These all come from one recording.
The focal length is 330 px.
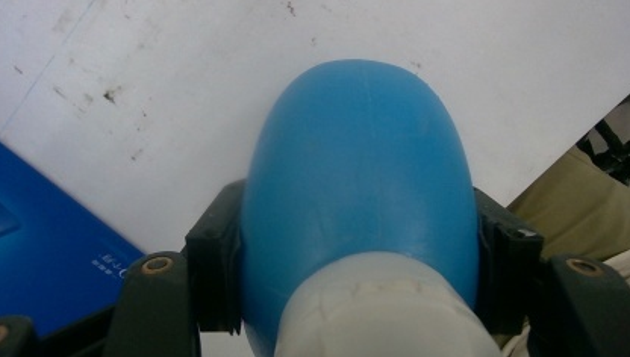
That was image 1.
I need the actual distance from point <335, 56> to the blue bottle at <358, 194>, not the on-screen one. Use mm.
161 mm.
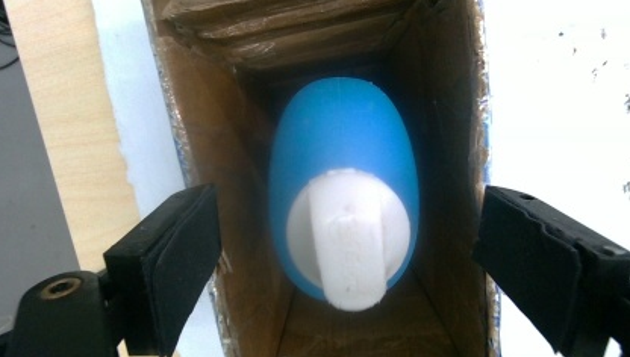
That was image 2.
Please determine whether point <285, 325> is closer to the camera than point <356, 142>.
No.
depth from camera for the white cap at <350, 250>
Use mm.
77 mm.
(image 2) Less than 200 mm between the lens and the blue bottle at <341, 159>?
Yes.
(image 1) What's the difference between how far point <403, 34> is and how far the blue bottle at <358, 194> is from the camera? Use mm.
135 mm.
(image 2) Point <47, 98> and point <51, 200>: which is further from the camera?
Point <51, 200>.
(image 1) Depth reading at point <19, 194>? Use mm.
199 mm.
